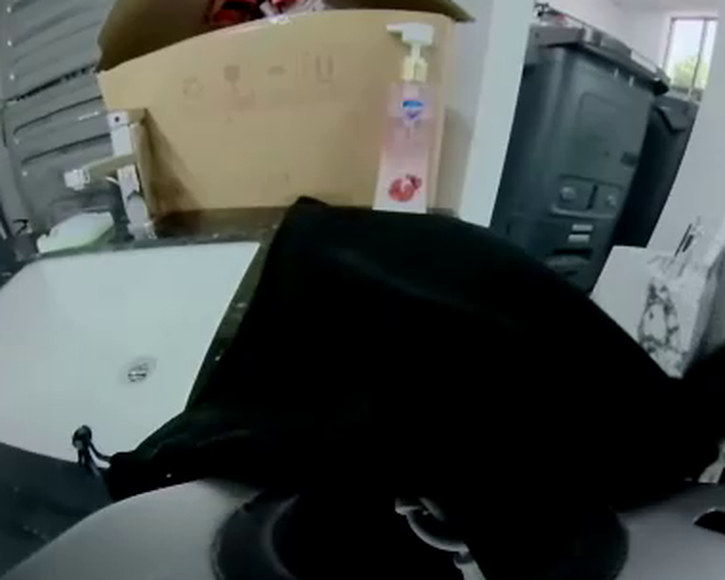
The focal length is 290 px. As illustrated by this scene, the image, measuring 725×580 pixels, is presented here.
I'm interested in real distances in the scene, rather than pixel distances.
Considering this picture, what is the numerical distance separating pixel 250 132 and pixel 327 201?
0.15 metres

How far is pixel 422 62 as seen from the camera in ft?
0.97

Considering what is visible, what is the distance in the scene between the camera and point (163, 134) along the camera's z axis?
0.36m

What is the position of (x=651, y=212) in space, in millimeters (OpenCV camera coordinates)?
(1073, -308, 750)

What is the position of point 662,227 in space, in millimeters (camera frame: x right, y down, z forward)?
(1092, -244, 715)

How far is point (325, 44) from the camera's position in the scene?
30.1cm

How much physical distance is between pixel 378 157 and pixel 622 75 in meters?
0.88

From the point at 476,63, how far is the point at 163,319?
78.5cm

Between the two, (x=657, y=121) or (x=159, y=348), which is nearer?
(x=159, y=348)

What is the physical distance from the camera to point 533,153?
0.74m

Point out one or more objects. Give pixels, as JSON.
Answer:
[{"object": "black cloth bag", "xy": [405, 367]}]

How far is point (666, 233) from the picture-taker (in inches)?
27.83

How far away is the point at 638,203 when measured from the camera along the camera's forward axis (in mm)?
760

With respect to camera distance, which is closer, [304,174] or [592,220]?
[304,174]

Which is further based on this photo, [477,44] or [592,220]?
[592,220]

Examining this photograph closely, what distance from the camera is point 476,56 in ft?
1.72

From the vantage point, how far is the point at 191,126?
14.28 inches

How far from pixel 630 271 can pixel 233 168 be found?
79.1cm
